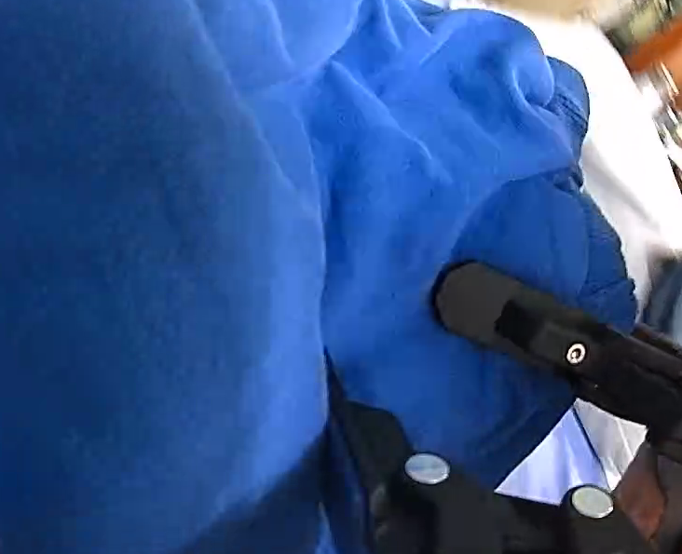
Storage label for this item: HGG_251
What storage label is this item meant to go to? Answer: The item should go to HGG_251.
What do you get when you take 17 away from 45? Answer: Taking 17 away from 45 leaves 28.
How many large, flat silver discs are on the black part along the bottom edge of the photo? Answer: There are two large silver discs.
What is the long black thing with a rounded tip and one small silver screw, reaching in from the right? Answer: A gripper finger
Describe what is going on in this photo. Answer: A close-up view shows wrinkled blue fabric filling much of the frame, with a white surface behind it. The background at the upper right is blurry and cluttered.
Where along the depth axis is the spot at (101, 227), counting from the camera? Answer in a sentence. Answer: The depth is 63 mm.
